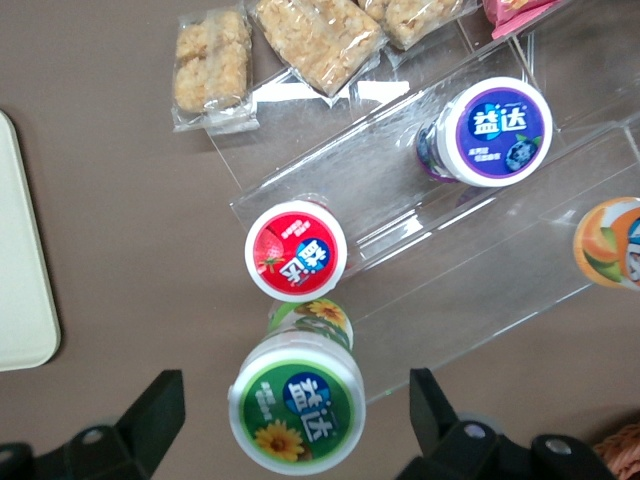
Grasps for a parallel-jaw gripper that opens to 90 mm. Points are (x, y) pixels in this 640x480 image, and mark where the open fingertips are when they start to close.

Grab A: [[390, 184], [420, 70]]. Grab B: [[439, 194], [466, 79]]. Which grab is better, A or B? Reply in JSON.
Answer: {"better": "B", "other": "slips"}

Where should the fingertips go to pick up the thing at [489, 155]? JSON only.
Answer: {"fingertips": [[456, 77], [497, 202]]}

